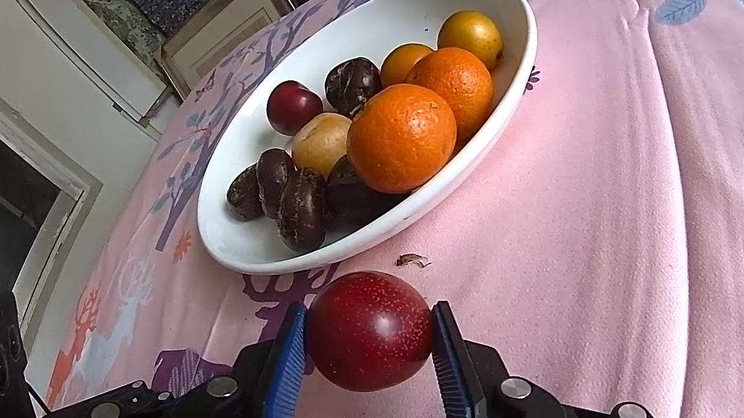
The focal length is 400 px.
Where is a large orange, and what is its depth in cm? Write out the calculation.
Pixel: (402, 137)
Edges: (360, 178), (441, 98)
Apparent size = √((441 − 360)² + (178 − 98)²) = 114 px
Real size ≈ 4.4 cm
Distance from the camera = focal length × real size ÷ apparent size = 400 × 4.4 ÷ 114 = 15.4 cm
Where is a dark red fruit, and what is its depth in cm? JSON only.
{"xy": [369, 336], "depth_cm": 10.5}
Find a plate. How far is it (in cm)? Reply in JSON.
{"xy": [409, 13], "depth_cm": 29.6}
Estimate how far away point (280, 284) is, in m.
0.226
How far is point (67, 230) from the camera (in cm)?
108.6
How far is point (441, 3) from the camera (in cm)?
27.2
